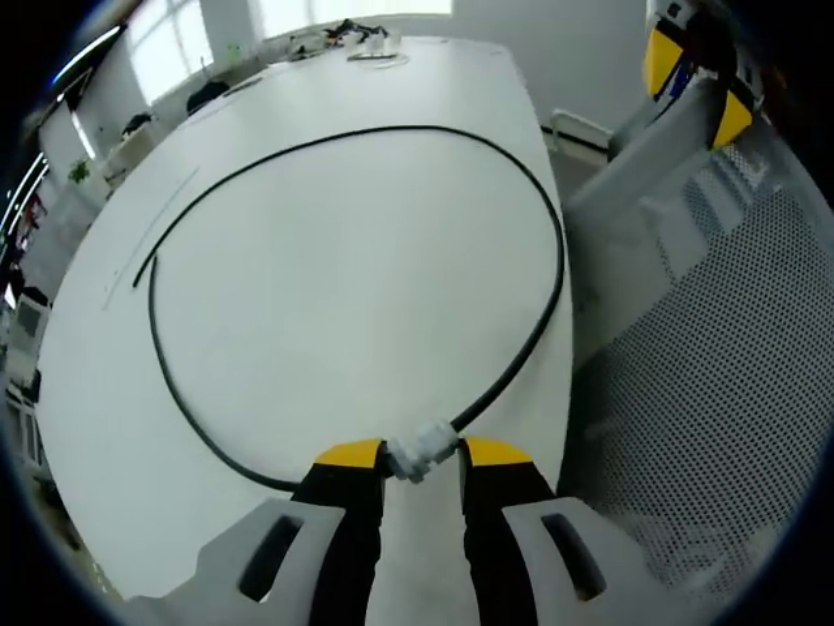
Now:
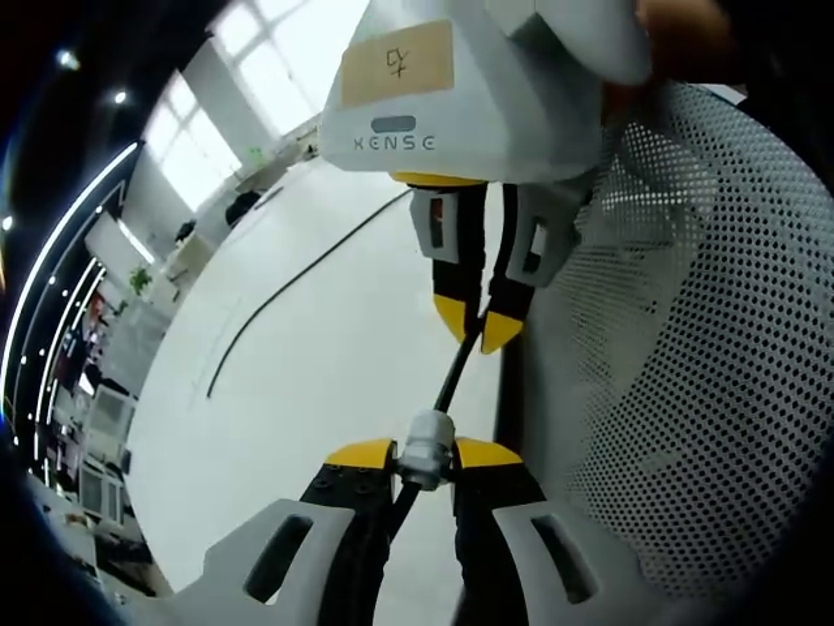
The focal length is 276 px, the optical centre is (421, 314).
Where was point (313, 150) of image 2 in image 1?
[305, 51]
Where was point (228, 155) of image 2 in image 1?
[204, 48]
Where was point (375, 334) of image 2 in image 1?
[408, 218]
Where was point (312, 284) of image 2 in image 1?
[305, 157]
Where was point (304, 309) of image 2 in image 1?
[292, 181]
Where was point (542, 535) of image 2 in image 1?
on the gripper
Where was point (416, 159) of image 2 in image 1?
moved
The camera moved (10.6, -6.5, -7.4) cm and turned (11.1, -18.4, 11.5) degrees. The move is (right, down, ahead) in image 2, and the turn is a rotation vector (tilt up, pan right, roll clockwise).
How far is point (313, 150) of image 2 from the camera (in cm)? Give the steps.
Match in image 1: (305, 51)
Lens distortion: too large to triangulate
Estimated depth: about 116.7 cm
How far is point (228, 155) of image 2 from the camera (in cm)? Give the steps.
Match in image 1: (204, 48)
Lens distortion: too large to triangulate
Estimated depth: about 217.5 cm
